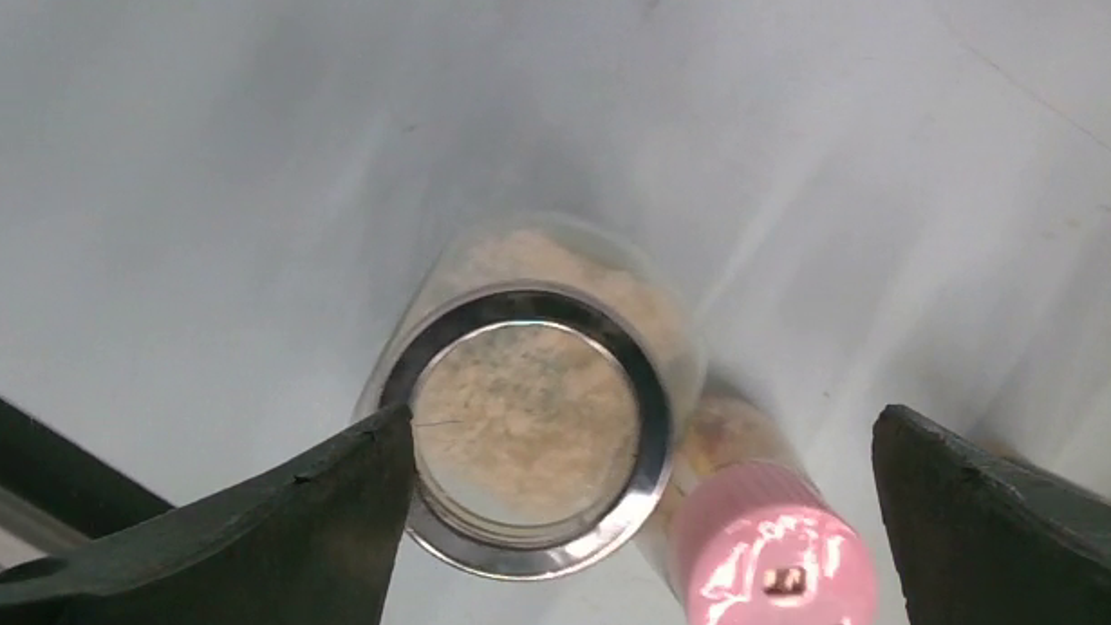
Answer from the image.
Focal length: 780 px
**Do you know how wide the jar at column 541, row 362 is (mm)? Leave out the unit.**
69

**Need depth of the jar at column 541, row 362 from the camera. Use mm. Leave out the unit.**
173

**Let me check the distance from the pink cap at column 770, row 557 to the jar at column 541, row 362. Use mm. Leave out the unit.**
69

